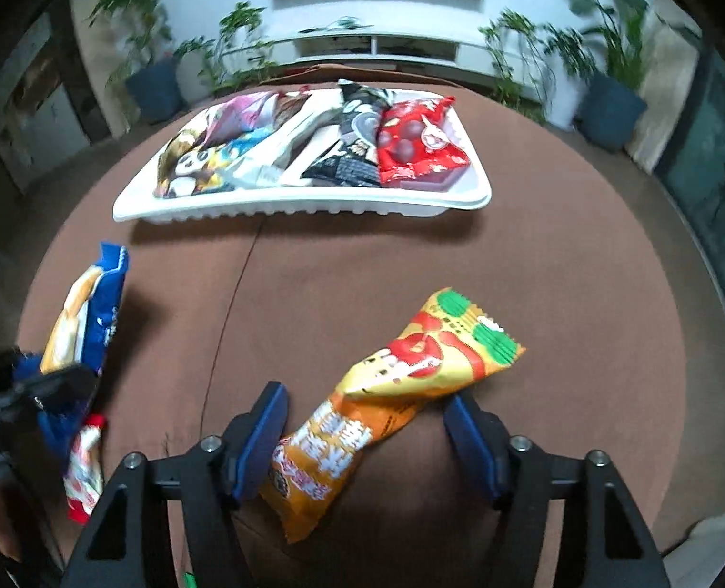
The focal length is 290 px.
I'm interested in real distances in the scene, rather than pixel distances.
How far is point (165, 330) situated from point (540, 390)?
0.217 metres

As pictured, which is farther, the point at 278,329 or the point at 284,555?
the point at 278,329

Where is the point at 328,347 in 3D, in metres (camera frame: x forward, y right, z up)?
(0.142, -0.017, -0.027)

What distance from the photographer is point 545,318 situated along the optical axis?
5.71 inches

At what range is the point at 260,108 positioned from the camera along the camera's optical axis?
0.201 metres

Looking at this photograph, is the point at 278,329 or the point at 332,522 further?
the point at 278,329

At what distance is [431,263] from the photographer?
168 mm

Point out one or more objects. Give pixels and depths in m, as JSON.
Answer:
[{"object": "crinkly orange chip bag", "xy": [391, 401], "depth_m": 0.103}]

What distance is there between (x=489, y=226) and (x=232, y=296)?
17.2 centimetres

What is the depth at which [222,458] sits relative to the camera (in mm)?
69

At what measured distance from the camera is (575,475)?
0.058 metres

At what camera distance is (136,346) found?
0.144 m

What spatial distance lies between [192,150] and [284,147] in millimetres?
90

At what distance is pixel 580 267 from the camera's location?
6.49 inches

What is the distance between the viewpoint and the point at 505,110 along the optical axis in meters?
0.313

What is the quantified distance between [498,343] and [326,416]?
0.072m

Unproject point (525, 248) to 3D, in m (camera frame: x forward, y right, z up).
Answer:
(0.174, 0.109, 0.032)

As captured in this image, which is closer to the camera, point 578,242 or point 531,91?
point 578,242
